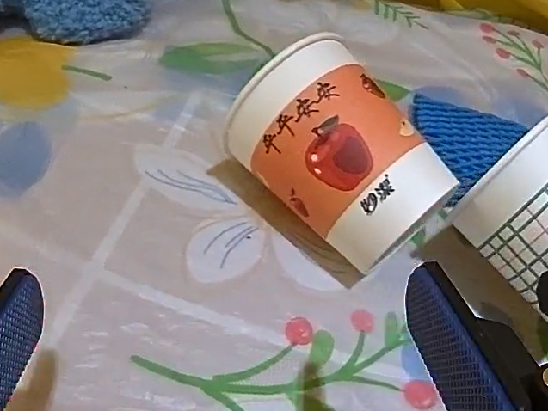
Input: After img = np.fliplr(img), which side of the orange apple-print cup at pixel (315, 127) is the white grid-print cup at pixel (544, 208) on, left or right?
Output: left
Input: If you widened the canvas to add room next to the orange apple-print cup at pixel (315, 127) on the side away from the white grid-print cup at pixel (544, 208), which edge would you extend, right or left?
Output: left
